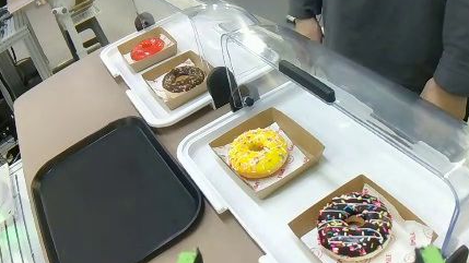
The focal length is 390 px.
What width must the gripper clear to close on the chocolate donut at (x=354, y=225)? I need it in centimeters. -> approximately 9.0 centimeters
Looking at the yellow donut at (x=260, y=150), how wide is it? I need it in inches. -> approximately 3.5 inches
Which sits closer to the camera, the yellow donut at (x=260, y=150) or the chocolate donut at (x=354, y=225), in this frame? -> the chocolate donut
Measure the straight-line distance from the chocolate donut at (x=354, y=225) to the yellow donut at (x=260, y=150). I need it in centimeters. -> approximately 20.3 centimeters
